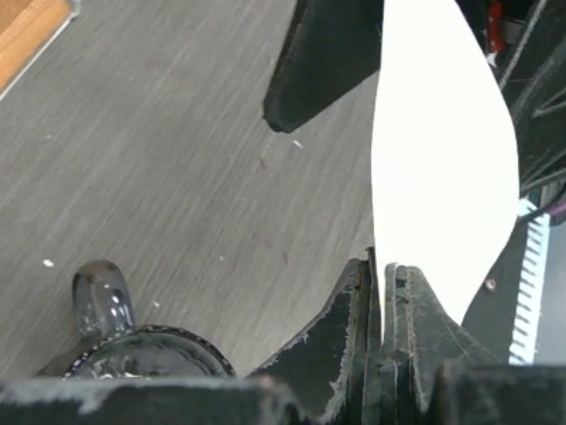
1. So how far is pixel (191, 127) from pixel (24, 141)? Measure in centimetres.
My estimate is 10.1 centimetres.
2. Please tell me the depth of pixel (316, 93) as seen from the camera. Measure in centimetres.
Roughly 22.8 centimetres from the viewpoint.
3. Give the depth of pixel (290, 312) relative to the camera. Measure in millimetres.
Maybe 404 millimetres.
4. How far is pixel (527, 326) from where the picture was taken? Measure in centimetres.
45.9 centimetres, roughly.
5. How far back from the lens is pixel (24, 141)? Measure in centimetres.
Maybe 39.7 centimetres.
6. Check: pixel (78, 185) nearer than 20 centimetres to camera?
no
